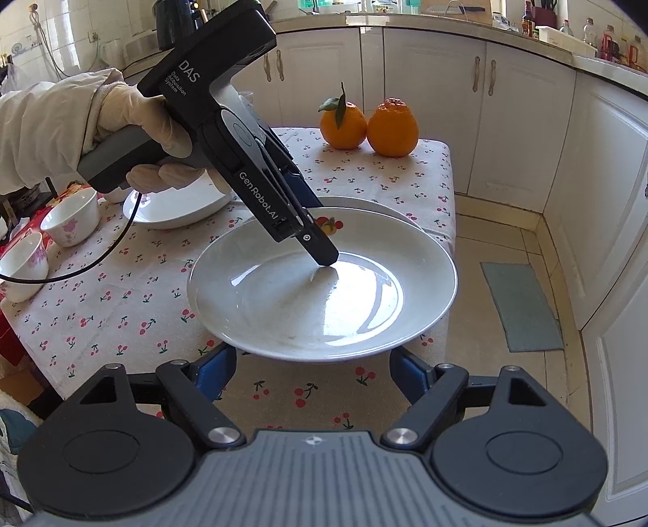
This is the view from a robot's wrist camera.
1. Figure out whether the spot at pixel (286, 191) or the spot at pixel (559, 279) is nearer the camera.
spot at pixel (286, 191)
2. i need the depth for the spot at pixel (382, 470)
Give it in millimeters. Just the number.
47
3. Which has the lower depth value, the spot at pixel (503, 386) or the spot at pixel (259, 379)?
spot at pixel (503, 386)
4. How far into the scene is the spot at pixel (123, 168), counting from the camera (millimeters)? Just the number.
180
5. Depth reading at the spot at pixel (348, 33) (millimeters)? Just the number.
840
